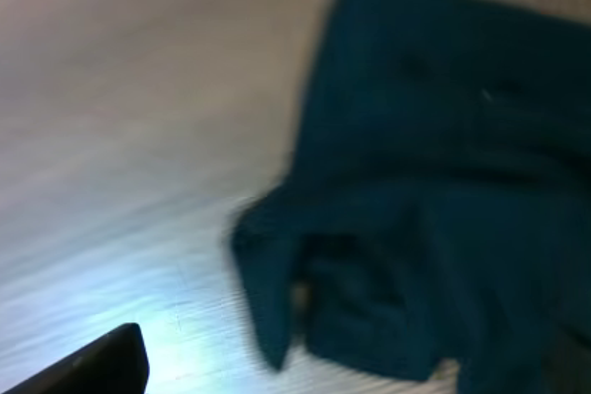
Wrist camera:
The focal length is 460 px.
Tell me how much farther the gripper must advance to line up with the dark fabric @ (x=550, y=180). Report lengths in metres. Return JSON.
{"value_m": 0.117}

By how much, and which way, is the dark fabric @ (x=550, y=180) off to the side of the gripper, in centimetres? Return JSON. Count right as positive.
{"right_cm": 8.7}

